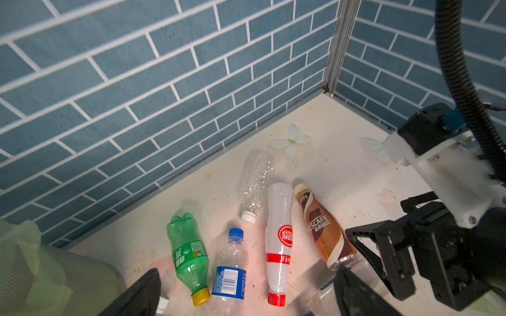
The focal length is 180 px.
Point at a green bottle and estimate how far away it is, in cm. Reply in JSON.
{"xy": [188, 251], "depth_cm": 33.0}
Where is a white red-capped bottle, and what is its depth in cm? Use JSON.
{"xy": [279, 246], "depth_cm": 32.3}
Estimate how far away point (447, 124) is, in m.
0.148
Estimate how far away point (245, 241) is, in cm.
38.6
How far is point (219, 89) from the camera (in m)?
0.419
